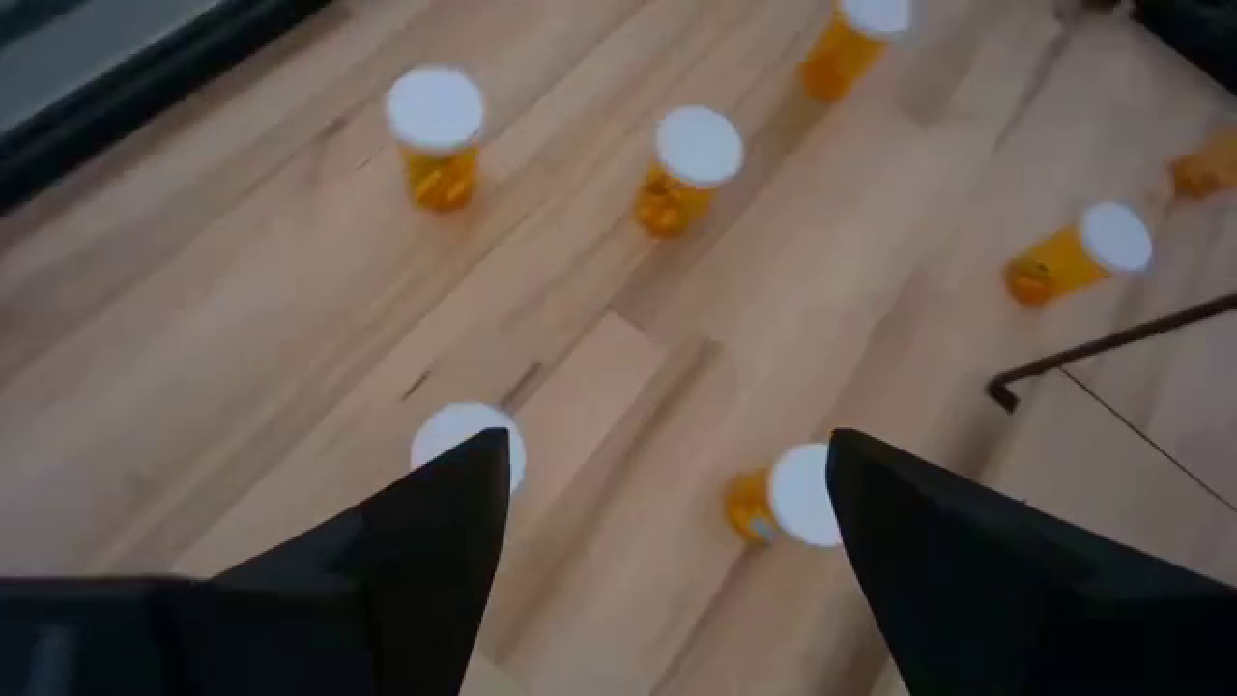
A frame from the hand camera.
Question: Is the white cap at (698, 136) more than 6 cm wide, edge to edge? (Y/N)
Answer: N

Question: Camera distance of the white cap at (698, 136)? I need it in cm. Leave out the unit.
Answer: 32.3

